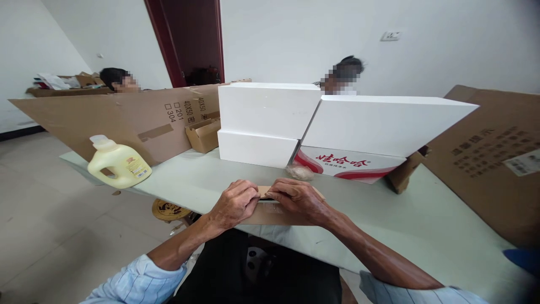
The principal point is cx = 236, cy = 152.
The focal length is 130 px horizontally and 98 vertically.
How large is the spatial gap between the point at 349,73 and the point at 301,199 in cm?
133.3

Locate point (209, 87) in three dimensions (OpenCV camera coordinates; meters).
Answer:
(-0.139, -0.440, 0.681)

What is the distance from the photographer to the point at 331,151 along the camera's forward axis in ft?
1.757

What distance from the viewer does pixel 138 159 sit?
1.820 feet

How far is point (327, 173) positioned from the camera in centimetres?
62.5

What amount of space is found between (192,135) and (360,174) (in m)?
0.818

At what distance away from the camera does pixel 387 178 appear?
587 millimetres

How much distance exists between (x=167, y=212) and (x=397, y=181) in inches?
42.04

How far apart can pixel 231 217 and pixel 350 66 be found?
1.453m

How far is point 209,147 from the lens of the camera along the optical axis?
78.6 cm

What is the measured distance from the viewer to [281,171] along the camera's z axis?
2.112 ft

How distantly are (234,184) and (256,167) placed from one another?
0.405 m

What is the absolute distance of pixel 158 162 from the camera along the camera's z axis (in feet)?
2.236

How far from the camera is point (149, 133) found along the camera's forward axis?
0.585m

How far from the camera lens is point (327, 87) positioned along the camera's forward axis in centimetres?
113.9

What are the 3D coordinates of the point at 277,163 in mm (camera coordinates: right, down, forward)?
(201, 70, 645)

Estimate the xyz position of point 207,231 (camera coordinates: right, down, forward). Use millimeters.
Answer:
(-55, 195, 250)

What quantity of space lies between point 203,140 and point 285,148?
1.407 ft
